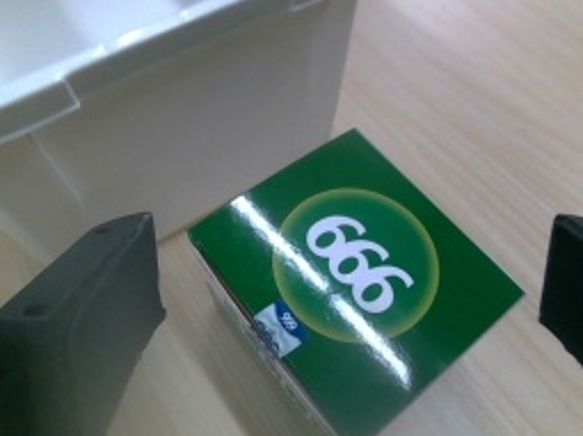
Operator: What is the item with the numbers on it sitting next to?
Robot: A white plastic bin
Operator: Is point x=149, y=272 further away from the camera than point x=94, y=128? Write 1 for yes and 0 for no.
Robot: 0
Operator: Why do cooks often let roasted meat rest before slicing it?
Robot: Resting helps the meat keep more of its juices when it is cut.
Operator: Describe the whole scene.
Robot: A glossy green box printed with white digits inside a paler green circle sits on a light wood-grain surface. A white plastic container stands behind it at the upper left. Dark gripper fingers show at the left and right edges.
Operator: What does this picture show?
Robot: It shows a shiny green box beside a white plastic container on a light wooden surface, with dark gripper fingers at either side.
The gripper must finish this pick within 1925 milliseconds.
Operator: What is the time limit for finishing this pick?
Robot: 1925 milliseconds
